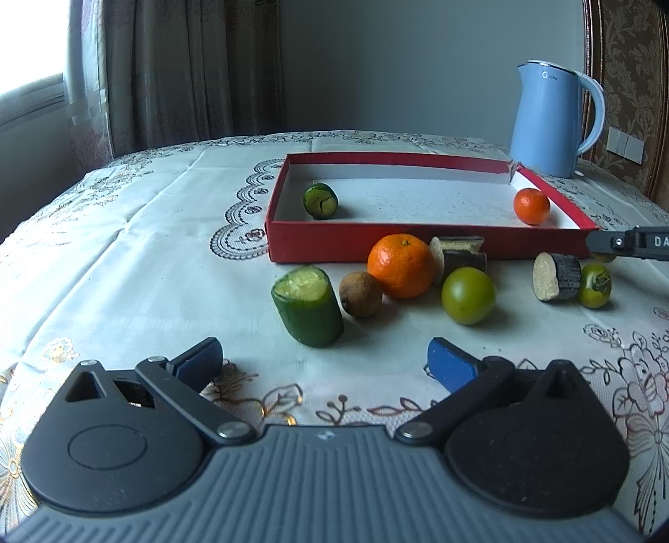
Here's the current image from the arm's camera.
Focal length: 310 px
In camera coordinates, the blue electric kettle near 548,119 has a depth of 431 mm.
As for the brown longan near 360,293 and the cut cucumber near 308,306, the farther away is the brown longan.
The estimated depth of the white embroidered cloth near 126,251 from the camera is 246 mm.
From the viewpoint of this photo, the green round fruit near 468,295 is 160 mm away.
Weighing the red tray near 334,242 against the surface at 565,410 for camera distance, the nearer is the surface at 565,410.
Seen from the camera, the surface at 171,22 lies at a depth of 596 mm.
The surface at 277,120 is at a depth of 1274 mm.
